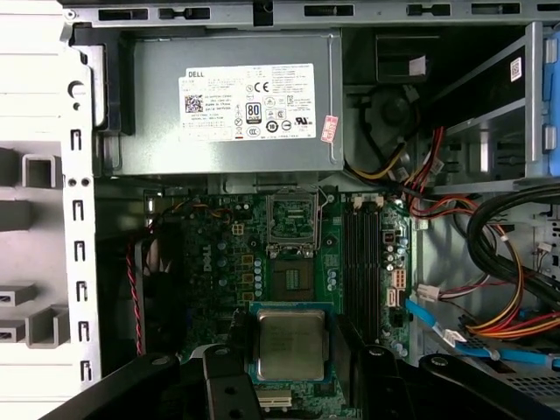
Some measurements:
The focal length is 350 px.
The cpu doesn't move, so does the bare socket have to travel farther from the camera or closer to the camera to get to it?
Closer
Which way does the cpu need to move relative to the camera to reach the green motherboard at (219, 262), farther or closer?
Farther
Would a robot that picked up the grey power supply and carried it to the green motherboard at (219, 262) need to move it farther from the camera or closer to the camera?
Farther
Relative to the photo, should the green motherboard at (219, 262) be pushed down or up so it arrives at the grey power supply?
Up
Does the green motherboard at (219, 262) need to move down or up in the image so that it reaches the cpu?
Down
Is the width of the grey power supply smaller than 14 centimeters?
Yes
